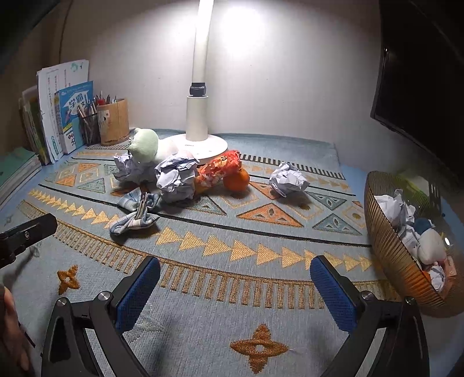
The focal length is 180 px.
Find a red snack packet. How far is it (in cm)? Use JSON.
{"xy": [219, 171], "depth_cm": 23.5}
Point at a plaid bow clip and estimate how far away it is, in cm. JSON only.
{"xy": [135, 213], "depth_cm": 18.9}
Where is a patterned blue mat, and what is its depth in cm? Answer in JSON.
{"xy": [232, 232], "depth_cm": 20.1}
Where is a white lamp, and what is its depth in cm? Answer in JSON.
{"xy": [200, 122], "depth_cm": 34.7}
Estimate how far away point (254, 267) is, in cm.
16.7
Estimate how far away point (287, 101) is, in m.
0.353
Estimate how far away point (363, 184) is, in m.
0.340
